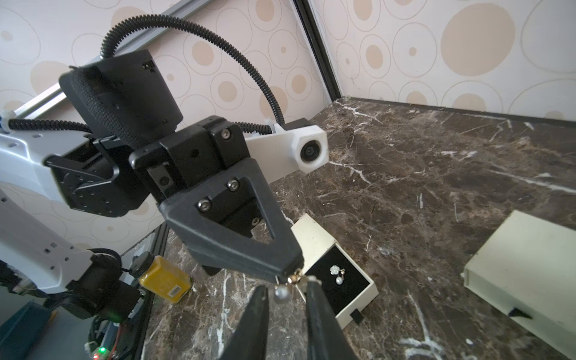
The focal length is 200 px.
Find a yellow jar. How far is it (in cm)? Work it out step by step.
Position in the image: (159, 275)
Endpoints: (134, 259), (184, 293)
Size in the image = sqrt((184 - 134)^2 + (293 - 259)^2) = 60 px
True size ≈ 11.1 cm
Depth = focal length * true size / size in the image = 200 * 11.1 / 60 = 37.0 cm
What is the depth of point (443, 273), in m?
0.221
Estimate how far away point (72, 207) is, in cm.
19.9
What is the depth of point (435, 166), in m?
0.321
